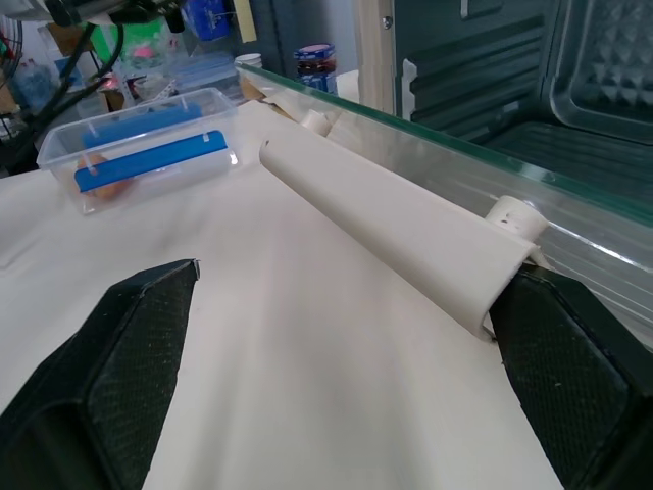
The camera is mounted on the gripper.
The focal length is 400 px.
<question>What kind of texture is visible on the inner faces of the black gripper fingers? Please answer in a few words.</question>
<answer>A fine, mesh-like texture</answer>
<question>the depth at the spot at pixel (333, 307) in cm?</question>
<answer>About 25.9 centimeters.</answer>
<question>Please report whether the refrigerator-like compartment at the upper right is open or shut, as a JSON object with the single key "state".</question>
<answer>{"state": "open"}</answer>
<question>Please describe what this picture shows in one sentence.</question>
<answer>Two black gripper fingers extend over a white surface, with the right one touching a long white handle attached to a clear drawer or shelf, while a transparent plastic container with blue clips and various other items are visible in the background.</answer>
